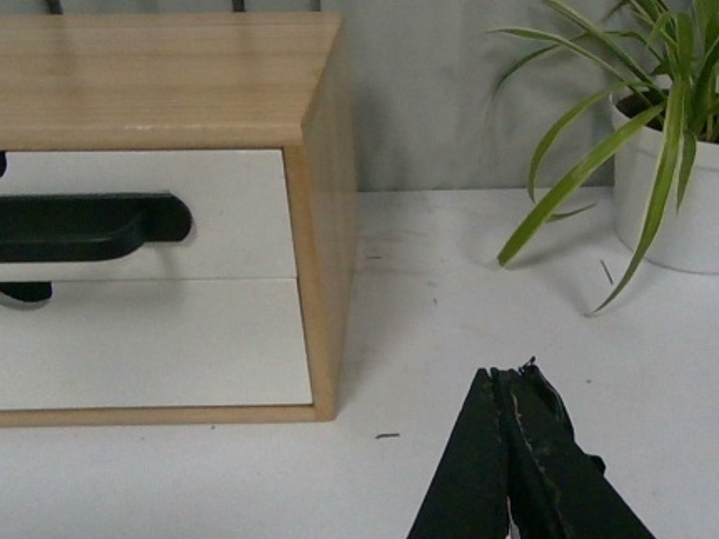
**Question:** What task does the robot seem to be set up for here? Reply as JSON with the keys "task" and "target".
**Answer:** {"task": "possibly opening or closing a drawer", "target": "small cabinet with a dark handle"}

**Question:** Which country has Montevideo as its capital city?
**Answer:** Uruguay

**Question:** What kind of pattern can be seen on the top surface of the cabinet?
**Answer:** Light wood grain

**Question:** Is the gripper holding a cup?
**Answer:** No, the gripper isn't holding a cup.

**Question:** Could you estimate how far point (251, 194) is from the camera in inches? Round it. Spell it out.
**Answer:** Fourteen inches

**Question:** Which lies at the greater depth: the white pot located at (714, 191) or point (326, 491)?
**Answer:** The white pot located at (714, 191)

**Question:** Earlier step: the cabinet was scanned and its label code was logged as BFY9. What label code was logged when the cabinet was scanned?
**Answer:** BFY9

